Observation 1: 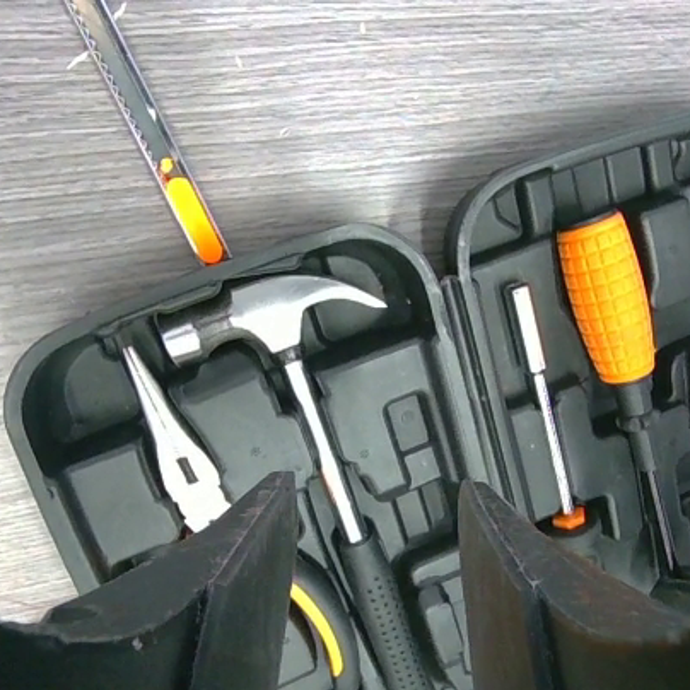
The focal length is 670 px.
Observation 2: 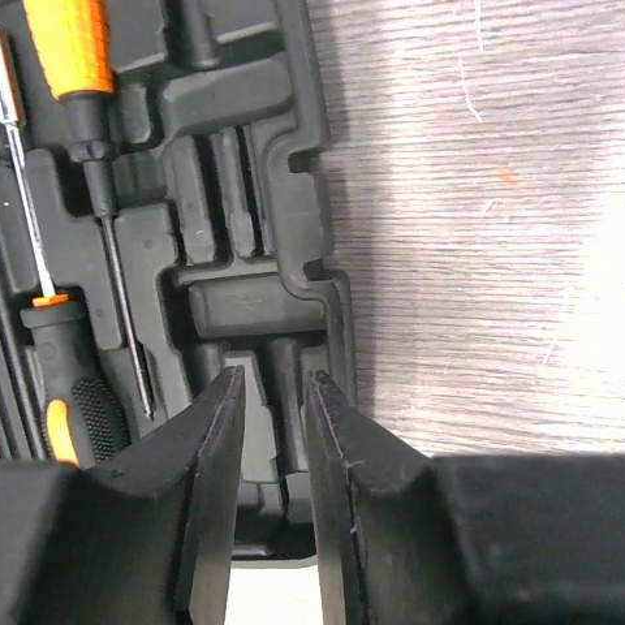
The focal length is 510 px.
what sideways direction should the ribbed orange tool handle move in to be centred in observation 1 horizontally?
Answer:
left
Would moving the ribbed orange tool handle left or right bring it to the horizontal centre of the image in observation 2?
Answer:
right
